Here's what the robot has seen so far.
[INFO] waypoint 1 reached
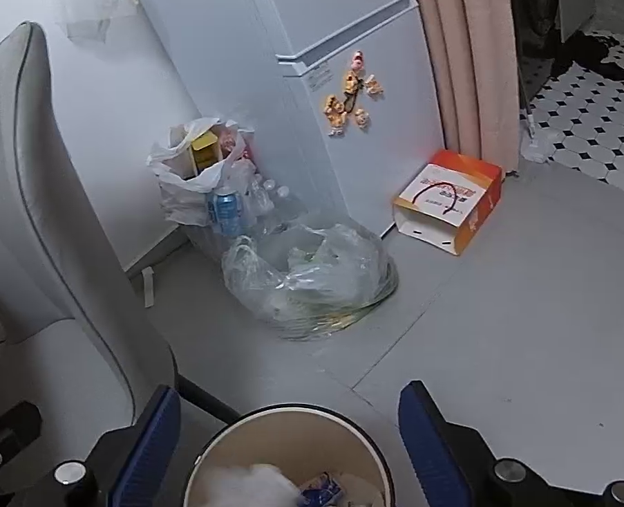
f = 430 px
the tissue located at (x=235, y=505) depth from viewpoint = 49.8cm
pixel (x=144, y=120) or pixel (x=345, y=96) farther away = pixel (x=144, y=120)
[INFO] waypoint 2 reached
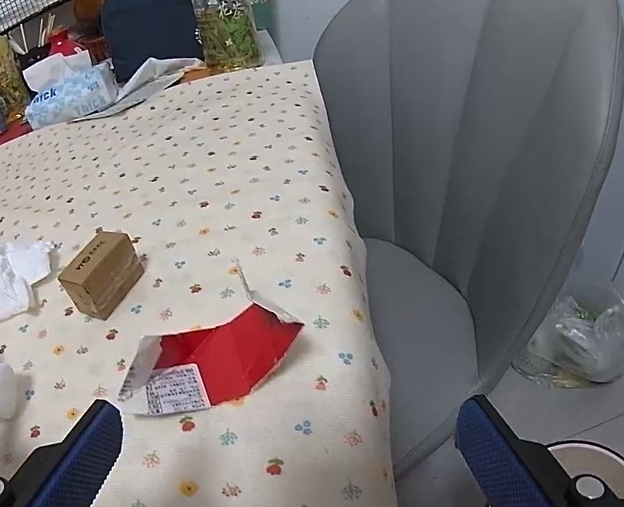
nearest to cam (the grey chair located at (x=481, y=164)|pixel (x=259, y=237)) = pixel (x=259, y=237)
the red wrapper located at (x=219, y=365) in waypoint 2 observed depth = 19.9cm
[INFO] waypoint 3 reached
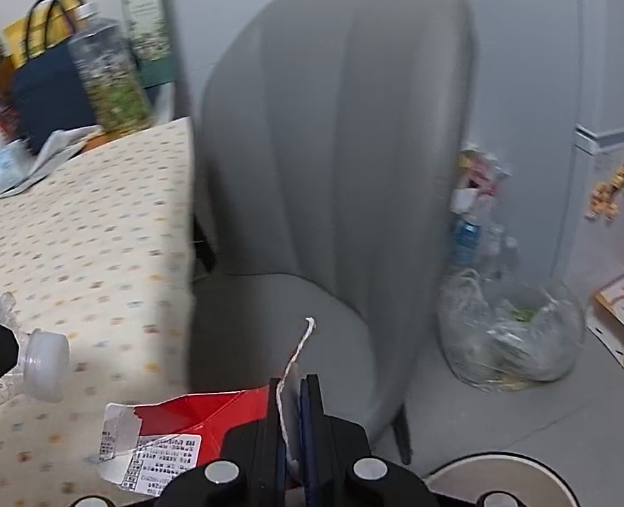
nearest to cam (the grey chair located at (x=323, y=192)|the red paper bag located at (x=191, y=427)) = the red paper bag
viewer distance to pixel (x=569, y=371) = 93.4cm
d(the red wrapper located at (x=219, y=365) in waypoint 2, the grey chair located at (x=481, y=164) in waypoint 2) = 44.4cm
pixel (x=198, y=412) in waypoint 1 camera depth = 94.9cm
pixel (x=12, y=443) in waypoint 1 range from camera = 12.8cm
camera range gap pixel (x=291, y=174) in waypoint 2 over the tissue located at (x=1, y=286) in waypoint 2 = 8.5cm
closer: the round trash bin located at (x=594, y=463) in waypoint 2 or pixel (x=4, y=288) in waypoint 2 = pixel (x=4, y=288) in waypoint 2
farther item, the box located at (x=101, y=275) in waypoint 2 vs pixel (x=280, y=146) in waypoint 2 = pixel (x=280, y=146) in waypoint 2
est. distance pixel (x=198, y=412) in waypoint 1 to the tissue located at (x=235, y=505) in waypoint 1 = 48.4cm
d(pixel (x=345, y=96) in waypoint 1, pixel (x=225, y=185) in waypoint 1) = 35.4cm
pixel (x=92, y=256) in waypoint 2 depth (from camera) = 22.8cm
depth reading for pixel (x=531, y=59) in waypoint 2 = 40.4cm
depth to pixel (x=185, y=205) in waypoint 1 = 105.5cm
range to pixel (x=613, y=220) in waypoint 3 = 84.6cm
